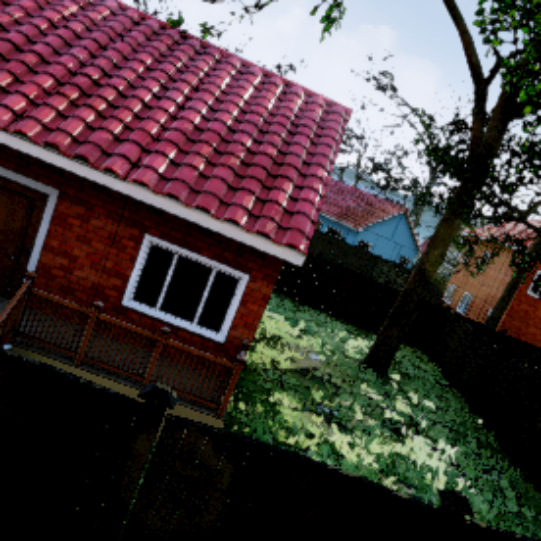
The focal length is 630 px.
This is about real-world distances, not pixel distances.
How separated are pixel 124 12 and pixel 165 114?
415cm

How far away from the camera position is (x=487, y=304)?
1462 inches

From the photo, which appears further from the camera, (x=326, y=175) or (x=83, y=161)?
(x=326, y=175)

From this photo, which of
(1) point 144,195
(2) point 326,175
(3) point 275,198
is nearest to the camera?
(1) point 144,195

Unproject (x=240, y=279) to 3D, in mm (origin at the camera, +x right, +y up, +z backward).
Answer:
(-515, -239, -12097)

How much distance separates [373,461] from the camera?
13029mm

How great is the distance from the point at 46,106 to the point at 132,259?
294 cm

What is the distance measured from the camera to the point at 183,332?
482 inches

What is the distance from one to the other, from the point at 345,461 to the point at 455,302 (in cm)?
3306

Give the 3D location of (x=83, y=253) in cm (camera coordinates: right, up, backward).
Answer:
(-335, 21, -1213)

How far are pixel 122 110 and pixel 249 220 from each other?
3326 mm

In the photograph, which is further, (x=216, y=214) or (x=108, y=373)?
(x=216, y=214)

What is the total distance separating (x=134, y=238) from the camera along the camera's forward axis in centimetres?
1206

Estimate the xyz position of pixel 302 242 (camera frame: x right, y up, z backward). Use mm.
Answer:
(636, 446, -11458)

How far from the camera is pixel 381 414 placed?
16506 millimetres

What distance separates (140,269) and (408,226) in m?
49.5

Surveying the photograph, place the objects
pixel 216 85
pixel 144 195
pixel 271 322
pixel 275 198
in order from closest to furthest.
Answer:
pixel 144 195, pixel 275 198, pixel 216 85, pixel 271 322

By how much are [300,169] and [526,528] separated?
29.2 ft

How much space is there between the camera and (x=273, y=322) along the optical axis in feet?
72.7

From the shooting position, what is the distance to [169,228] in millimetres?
12013

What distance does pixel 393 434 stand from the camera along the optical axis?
15527 millimetres

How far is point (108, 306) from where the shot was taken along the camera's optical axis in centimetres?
1223

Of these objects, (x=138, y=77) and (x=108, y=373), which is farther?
(x=138, y=77)
